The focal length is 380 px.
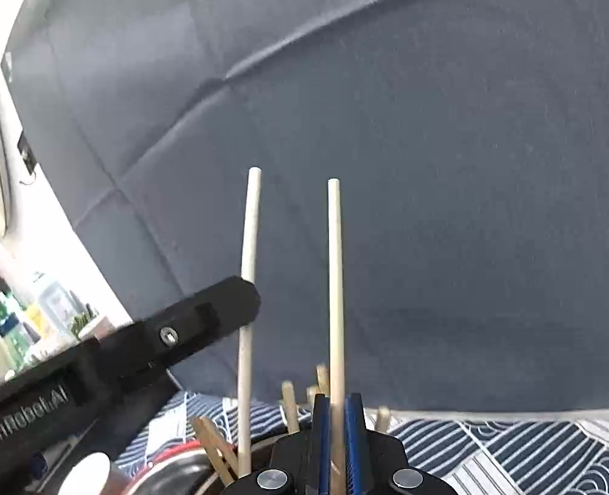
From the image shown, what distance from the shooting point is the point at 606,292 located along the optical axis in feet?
0.563

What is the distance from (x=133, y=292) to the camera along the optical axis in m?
0.463

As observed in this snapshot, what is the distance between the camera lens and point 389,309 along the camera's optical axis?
0.267m

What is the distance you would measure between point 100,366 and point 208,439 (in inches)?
3.42

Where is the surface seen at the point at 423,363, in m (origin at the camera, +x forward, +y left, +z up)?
(0.277, -0.095, -0.091)

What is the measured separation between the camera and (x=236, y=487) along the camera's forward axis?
6.8 centimetres

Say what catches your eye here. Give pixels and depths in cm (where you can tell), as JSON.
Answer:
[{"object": "white cup", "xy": [87, 493], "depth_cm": 30.1}, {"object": "white chopstick", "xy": [250, 225]}]

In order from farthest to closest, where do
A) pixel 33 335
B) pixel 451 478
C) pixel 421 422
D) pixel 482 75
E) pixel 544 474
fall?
pixel 33 335
pixel 421 422
pixel 451 478
pixel 544 474
pixel 482 75

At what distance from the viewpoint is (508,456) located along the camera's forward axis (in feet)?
0.736

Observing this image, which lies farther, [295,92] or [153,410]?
[153,410]

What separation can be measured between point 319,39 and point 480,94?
92mm

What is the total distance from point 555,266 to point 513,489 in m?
0.166

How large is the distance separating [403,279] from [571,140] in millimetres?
144

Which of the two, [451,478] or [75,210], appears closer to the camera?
[451,478]

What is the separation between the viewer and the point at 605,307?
0.176m

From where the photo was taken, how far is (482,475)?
8.76 inches

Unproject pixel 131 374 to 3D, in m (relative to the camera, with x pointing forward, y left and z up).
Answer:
(0.093, 0.050, -0.034)

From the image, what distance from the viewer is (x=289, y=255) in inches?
11.26
